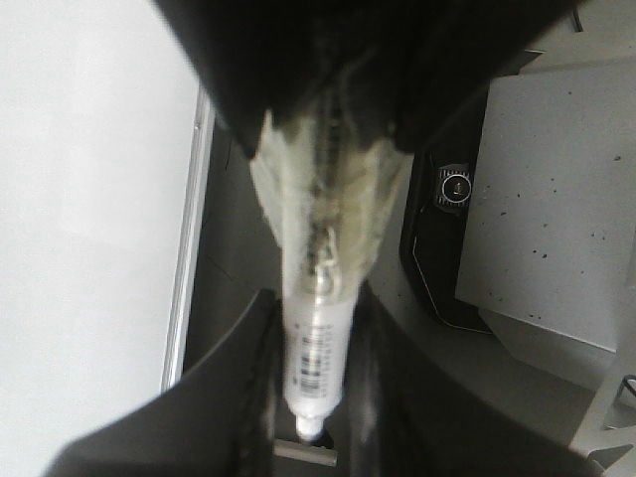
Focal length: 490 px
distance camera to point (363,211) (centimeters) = 8
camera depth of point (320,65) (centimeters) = 6
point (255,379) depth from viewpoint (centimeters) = 8
